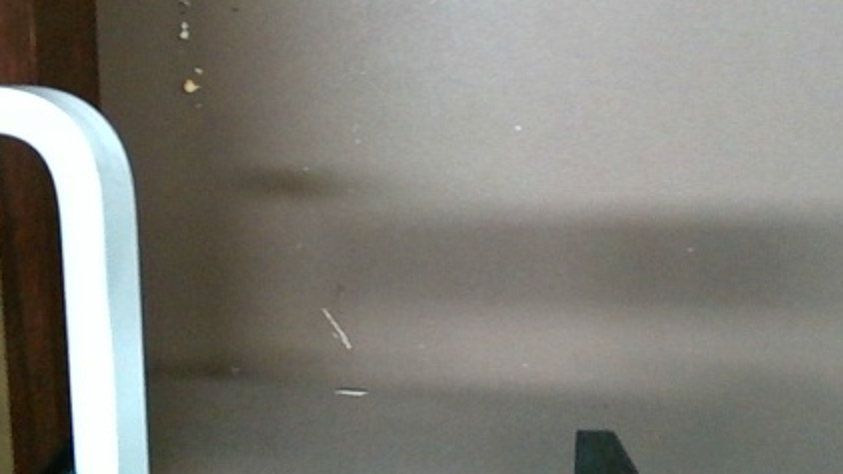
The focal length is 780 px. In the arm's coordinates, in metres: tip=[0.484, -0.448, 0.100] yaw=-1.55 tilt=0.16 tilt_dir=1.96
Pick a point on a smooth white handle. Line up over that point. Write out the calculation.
Smooth white handle: at (77, 143)
Spot straight below the gripper: (414, 288)
Gap right in the image ≈ -0.035 m
Gap up in the image ≈ 0.070 m
Image right, in the arm's axes = (cos(yaw), sin(yaw)) = (cos(-1.55), sin(-1.55)) = (0.021, -1.000)
Image up, in the arm's axes = (-sin(yaw), cos(yaw)) = (1.000, 0.021)
Move = gap right × image right + gap up × image up = -0.035 × (0.021, -1.000) + 0.070 × (1.000, 0.021) = (0.069, 0.036) m
Goal = tip + move = (0.484, -0.448) + (0.069, 0.036) = (0.553, -0.412) m
Distance to move = √(0.069² + 0.036²) = 0.078 m
Lined up to begin with (within 0.02 m)? 0.078 ≥ 0.02, so no
